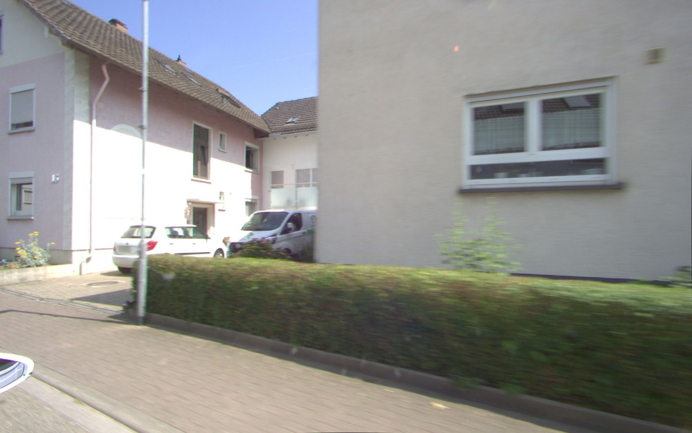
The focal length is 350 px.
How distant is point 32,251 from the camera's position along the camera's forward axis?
33.3 feet

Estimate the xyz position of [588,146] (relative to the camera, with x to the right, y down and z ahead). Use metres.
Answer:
(3.11, -0.95, 4.54)

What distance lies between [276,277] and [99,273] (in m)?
9.59

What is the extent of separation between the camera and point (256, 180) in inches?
745

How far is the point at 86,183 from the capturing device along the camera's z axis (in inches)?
419

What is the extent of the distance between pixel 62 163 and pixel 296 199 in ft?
26.8

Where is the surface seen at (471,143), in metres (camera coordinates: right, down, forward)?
(1.77, -1.09, 5.03)

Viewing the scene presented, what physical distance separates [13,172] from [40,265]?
353 cm

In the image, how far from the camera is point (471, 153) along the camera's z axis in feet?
16.5

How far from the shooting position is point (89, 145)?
10721 millimetres

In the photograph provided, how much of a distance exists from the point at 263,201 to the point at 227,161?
342cm

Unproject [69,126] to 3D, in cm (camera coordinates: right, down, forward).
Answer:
(-820, -274, 1046)

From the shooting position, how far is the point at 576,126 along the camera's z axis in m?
4.63

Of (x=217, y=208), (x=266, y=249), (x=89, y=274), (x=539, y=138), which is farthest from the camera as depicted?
(x=217, y=208)

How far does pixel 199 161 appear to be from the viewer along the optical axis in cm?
1523

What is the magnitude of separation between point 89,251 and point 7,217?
342 cm

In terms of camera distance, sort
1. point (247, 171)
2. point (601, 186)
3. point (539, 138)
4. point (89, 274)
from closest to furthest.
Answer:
1. point (601, 186)
2. point (539, 138)
3. point (89, 274)
4. point (247, 171)

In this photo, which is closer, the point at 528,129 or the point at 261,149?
the point at 528,129

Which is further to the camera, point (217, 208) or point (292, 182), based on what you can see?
point (292, 182)

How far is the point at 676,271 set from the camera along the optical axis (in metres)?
4.07

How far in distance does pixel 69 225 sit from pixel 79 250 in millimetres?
765

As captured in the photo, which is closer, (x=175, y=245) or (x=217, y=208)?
(x=175, y=245)

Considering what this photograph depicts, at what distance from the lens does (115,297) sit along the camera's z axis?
7.28 m
